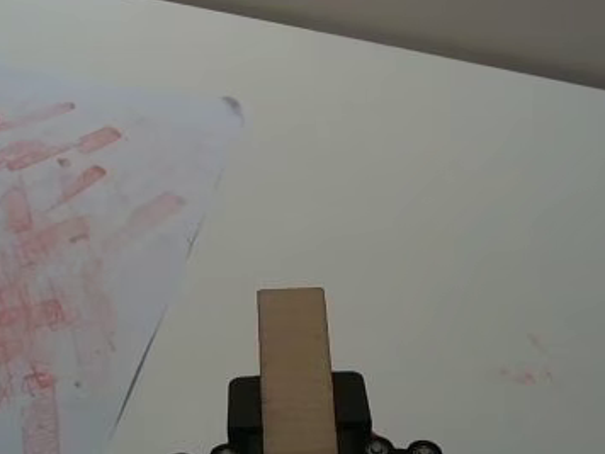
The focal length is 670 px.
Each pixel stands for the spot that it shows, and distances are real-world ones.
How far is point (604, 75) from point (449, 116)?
0.088 meters

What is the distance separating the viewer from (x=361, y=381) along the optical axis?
0.543 ft

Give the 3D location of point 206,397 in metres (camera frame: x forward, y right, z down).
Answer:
(0.251, -0.036, 0.064)

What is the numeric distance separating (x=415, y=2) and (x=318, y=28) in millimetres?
59

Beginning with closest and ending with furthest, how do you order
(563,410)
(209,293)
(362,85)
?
1. (563,410)
2. (209,293)
3. (362,85)

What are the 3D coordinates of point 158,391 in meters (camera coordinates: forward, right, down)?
(0.252, -0.054, 0.062)

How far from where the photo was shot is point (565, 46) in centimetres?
34.1

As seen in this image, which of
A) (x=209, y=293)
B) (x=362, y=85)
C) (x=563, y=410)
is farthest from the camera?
(x=362, y=85)

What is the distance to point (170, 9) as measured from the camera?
375 millimetres

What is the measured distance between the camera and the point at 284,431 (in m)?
0.156

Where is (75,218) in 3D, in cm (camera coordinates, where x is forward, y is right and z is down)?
(29.7, -10.2, -0.4)

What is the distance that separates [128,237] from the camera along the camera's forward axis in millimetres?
292

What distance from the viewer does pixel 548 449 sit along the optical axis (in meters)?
0.242

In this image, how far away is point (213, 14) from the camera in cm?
37.2

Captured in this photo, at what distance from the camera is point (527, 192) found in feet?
0.993

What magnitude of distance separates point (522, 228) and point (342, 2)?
0.160m

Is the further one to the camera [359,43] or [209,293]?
[359,43]

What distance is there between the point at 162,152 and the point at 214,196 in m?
0.037

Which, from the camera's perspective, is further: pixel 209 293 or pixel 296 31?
pixel 296 31

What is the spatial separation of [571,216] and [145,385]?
0.635 feet

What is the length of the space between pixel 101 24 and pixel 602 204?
10.81 inches

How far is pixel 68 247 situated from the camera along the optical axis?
0.289 metres
